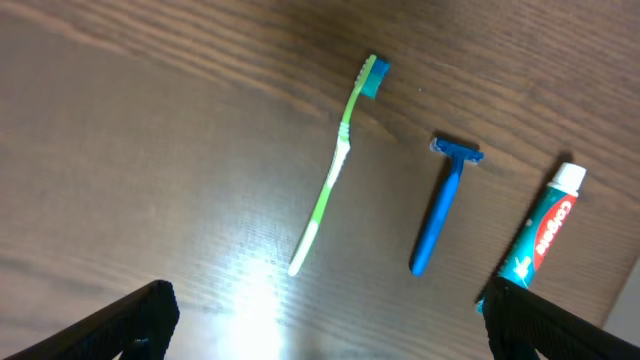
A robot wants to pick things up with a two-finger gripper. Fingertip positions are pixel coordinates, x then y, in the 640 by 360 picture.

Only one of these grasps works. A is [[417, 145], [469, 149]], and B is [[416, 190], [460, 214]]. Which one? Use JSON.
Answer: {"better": "B", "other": "finger_hits_object"}

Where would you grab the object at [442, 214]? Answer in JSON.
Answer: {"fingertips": [[414, 208], [454, 213]]}

